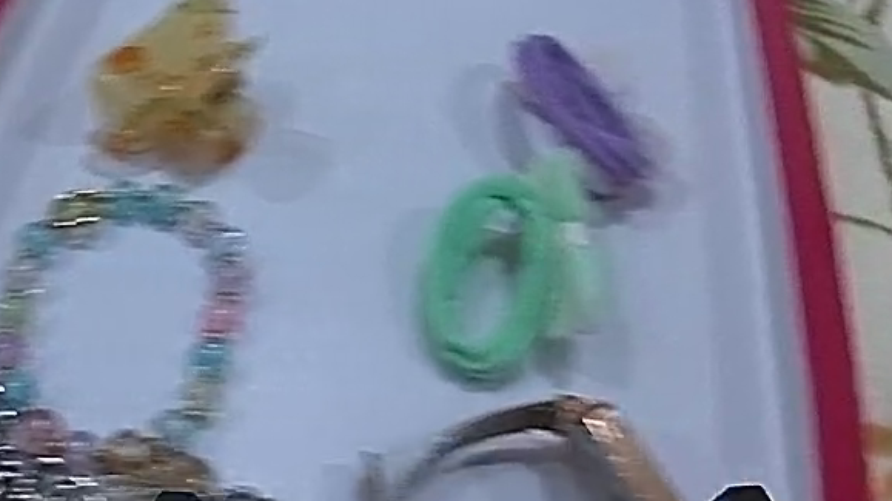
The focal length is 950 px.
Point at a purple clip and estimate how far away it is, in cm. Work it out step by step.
Position in the image: (561, 94)
Edge pixels: (519, 39), (636, 188)
Span in the image = sqrt((636 - 519)^2 + (188 - 39)^2) = 189 px
Actual span ≈ 4.9 cm
Distance from the camera = focal length * actual span / span in the image = 950 * 4.9 / 189 = 24.6 cm
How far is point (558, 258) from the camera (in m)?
0.210
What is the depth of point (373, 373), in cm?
20.2
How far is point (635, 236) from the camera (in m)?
0.240
